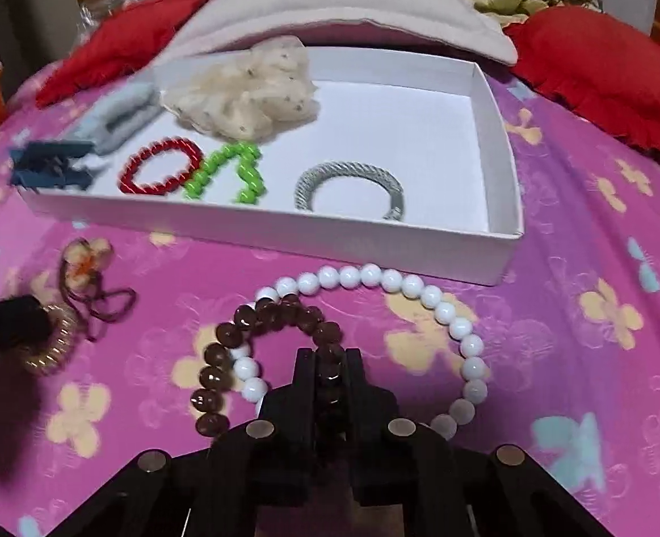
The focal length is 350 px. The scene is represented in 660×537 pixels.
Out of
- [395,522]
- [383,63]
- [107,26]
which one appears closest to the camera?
[395,522]

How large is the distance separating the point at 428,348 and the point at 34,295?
0.23 meters

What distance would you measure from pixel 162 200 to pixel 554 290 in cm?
19.2

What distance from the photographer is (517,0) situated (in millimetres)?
588

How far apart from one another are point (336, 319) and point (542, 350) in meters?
0.09

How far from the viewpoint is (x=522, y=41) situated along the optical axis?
1.009 ft

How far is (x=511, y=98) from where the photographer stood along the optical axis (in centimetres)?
25.7

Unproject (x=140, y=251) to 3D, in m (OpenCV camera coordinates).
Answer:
(-0.105, -0.010, 0.175)

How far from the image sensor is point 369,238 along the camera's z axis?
0.460 ft

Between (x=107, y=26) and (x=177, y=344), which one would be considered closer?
(x=177, y=344)

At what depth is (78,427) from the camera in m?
0.11

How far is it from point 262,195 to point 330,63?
0.553 ft

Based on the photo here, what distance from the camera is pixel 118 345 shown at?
139mm

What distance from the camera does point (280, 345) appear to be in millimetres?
137

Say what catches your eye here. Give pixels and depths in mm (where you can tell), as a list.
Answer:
- box (261,232): 156 mm
- white beads (408,289): 144 mm
- brown beads (261,323): 138 mm
- woven grey bangle (346,190)

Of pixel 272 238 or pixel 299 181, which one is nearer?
pixel 272 238

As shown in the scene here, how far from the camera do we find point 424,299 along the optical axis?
0.14 meters

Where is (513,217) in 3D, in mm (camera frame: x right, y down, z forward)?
(79, -22, 134)
